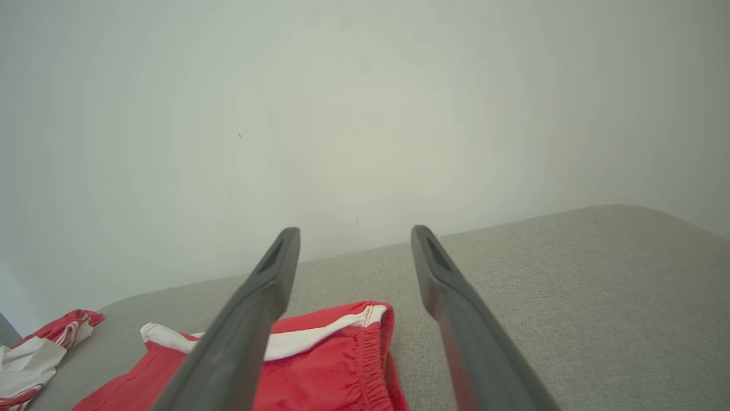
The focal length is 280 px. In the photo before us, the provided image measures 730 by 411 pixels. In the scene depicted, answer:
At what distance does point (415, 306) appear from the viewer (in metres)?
0.307

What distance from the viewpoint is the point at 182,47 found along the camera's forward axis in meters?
0.548

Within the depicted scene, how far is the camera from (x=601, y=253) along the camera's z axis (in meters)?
0.318

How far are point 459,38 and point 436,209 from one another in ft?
1.060

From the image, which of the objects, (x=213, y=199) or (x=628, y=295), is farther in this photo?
(x=213, y=199)

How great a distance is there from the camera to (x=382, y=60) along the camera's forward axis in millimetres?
519

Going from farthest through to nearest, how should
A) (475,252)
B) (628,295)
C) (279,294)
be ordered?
(475,252), (628,295), (279,294)

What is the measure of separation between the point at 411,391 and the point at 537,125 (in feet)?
1.690

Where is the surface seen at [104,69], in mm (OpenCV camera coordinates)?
(-564, -292, 579)

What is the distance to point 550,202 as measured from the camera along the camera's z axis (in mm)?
565

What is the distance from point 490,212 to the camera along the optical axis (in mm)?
584

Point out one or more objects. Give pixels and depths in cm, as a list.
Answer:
- garment [319, 365]: 20.7 cm

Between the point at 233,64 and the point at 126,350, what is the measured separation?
51.4cm

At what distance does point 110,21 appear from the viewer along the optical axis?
54.8 centimetres

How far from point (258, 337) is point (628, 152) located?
709 millimetres

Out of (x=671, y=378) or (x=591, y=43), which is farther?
(x=591, y=43)

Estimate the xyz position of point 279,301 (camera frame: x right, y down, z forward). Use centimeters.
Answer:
(-2.6, 3.0, 8.5)

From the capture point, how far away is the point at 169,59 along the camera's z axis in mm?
558
